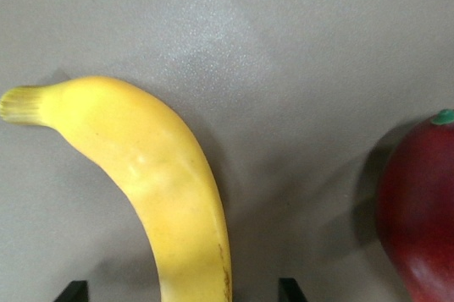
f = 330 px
(1) Break down the path from the hand to the banana @ <177, 236> into its three gripper-frame parts. Measure in m. Tell me briefly.
Solution: That's 0.001 meters left, 0.036 meters up and 0.030 meters back.
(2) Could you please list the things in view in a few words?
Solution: A banana, a dark red fruit-like object, and gripper tips on a grey surface.
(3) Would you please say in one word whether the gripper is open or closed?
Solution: Open
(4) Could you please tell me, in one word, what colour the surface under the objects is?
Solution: Grey
